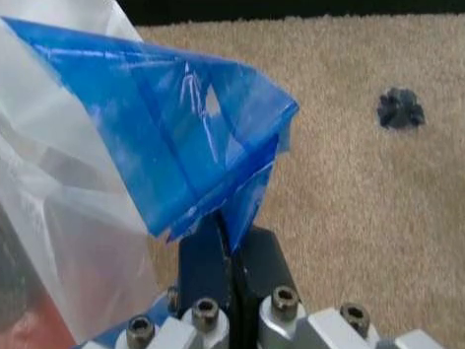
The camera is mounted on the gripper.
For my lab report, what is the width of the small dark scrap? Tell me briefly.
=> The real width of the small dark scrap is roughly 6 cm.
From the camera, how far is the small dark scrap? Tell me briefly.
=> The camera is separated from the small dark scrap by 42 cm.
